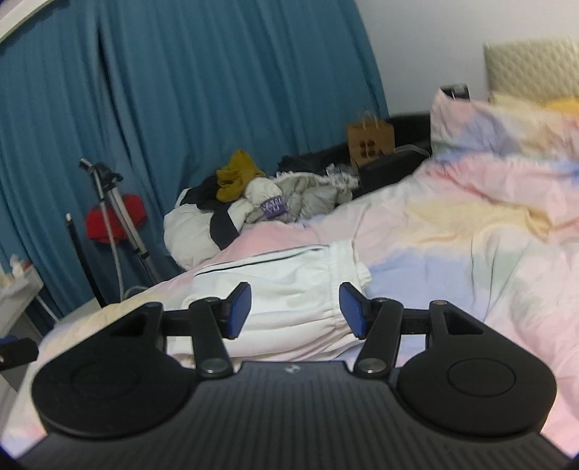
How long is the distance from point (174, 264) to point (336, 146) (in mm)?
1323

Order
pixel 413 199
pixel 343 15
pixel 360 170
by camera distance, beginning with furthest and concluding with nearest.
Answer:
pixel 343 15 > pixel 360 170 > pixel 413 199

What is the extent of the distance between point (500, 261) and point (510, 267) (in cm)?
2.4

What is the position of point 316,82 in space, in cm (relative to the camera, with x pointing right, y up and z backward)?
(13.8, 95.1, -160.8)

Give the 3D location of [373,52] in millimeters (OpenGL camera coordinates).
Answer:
(573, 1272, -1623)

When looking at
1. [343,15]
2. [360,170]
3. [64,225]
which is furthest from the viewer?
[343,15]

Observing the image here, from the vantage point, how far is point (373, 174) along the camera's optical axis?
110.8 centimetres

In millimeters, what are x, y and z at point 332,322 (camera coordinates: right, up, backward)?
(45, -119, -320)

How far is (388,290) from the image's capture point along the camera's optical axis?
439 mm

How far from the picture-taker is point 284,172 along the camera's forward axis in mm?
1387

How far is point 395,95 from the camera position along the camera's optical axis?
1694mm

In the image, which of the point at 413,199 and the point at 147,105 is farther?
the point at 147,105

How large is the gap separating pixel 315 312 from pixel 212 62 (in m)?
1.62

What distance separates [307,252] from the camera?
1.415ft

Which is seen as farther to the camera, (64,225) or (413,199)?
(64,225)

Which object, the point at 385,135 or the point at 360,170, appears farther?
the point at 385,135

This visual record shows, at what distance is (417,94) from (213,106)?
1.31 m

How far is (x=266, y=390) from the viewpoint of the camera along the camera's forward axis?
0.164ft

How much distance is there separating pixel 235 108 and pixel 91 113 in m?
0.95

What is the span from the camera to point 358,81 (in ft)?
5.58

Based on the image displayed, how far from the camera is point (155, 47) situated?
1.21m

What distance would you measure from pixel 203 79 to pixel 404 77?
1.30 m

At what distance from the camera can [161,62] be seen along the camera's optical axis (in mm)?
1260
